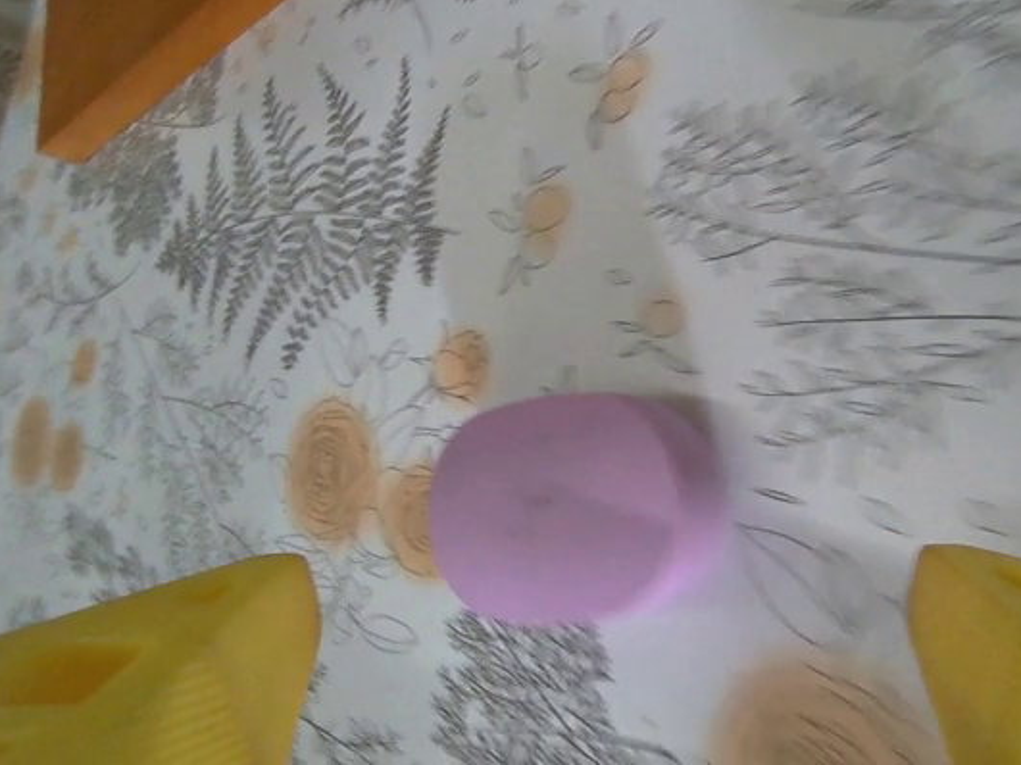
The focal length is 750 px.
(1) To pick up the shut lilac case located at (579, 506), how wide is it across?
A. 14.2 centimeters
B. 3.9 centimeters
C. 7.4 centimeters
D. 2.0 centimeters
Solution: B
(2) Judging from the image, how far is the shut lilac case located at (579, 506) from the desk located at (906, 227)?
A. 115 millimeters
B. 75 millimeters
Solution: B
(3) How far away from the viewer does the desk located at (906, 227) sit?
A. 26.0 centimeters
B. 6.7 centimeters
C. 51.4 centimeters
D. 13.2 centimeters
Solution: D
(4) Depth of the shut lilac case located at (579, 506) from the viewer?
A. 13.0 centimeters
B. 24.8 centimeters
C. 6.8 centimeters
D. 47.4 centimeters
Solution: A
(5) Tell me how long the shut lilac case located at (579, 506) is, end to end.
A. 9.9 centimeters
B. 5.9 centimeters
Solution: B
